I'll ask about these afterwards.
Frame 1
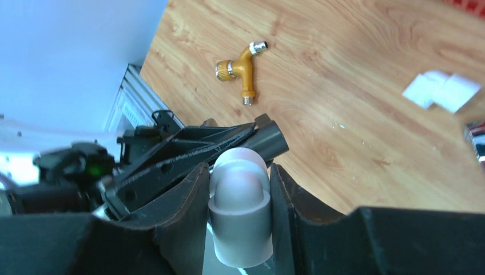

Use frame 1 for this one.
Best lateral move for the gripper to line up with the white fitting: right.
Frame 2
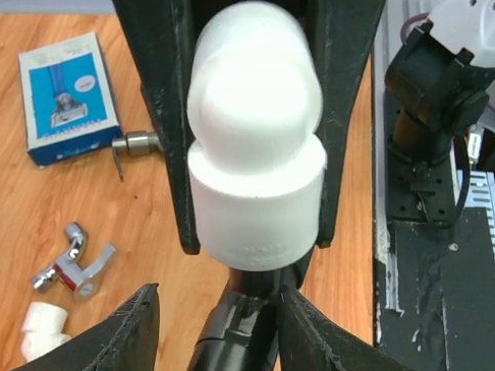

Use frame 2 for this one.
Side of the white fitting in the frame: left.
